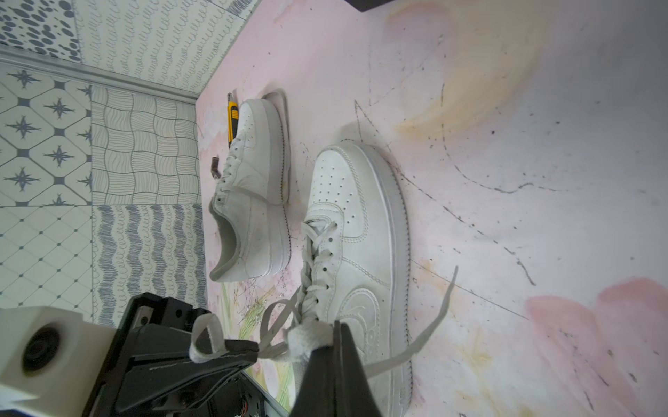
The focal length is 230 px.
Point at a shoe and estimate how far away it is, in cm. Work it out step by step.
Position in the image: (247, 209)
Edges: (248, 100), (250, 278)
Size in the image = √((250 − 248)² + (278 − 100)²) = 178 px
Actual size ≈ 26.4 cm
Distance from the camera = focal length × actual size / size in the image = 230 × 26.4 / 178 = 34.1 cm
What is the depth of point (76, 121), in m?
0.612
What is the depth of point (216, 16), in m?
0.511
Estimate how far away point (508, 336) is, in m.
0.178
